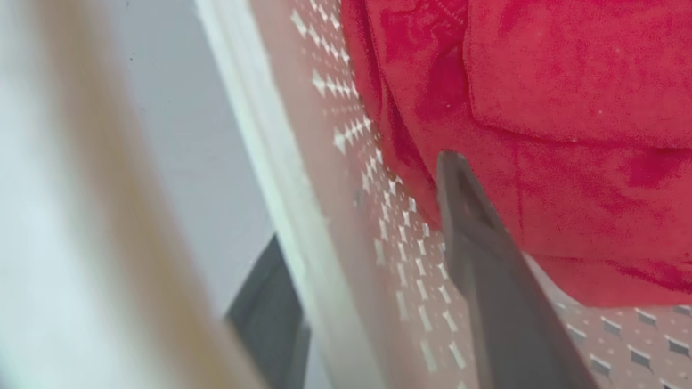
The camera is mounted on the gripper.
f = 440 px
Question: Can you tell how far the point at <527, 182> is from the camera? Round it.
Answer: about 0.22 metres

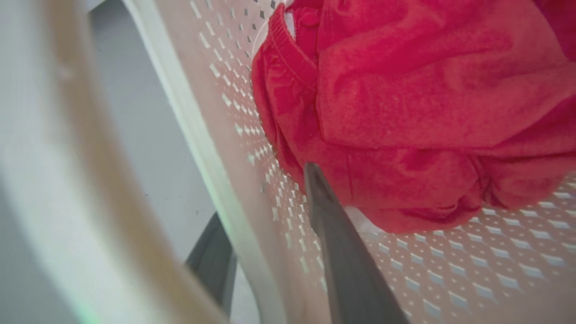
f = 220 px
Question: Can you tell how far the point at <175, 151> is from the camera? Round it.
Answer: about 0.24 metres

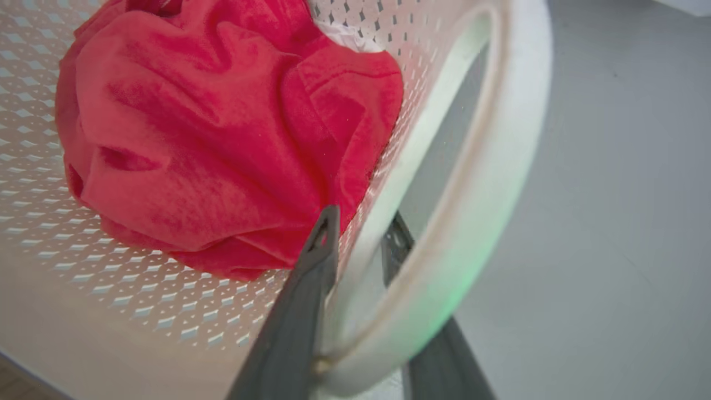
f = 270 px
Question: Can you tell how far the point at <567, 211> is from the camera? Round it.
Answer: about 0.23 metres

